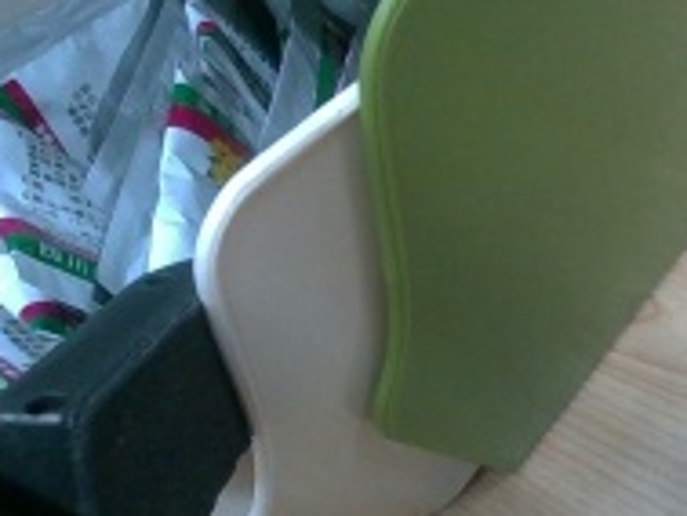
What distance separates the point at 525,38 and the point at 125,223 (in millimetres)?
118

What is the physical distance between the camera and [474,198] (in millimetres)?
109

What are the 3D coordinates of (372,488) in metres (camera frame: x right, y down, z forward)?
(0.005, 0.038, 0.131)

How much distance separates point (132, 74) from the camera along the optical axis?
0.660 feet

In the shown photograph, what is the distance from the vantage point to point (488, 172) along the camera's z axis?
0.109 metres

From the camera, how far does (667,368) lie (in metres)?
0.185

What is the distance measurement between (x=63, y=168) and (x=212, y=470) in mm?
124

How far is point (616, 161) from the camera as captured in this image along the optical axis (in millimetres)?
142

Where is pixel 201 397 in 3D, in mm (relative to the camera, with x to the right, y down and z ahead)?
(-13, 14, 80)

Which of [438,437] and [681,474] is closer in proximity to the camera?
[438,437]

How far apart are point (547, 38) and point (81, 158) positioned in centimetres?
12.3

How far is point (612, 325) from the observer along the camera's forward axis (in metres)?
0.184

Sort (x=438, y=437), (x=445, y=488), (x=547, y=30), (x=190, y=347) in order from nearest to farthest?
(x=190, y=347), (x=547, y=30), (x=438, y=437), (x=445, y=488)

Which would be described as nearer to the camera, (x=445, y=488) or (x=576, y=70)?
(x=576, y=70)

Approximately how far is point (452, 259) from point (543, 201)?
0.077 ft

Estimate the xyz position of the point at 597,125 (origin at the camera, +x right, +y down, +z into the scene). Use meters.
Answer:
(0.043, -0.023, 0.129)

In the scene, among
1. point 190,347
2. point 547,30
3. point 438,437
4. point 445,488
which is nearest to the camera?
point 190,347

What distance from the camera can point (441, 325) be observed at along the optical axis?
118mm

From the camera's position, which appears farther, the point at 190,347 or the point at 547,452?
the point at 547,452

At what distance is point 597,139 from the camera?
132 millimetres

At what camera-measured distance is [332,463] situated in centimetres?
10.8
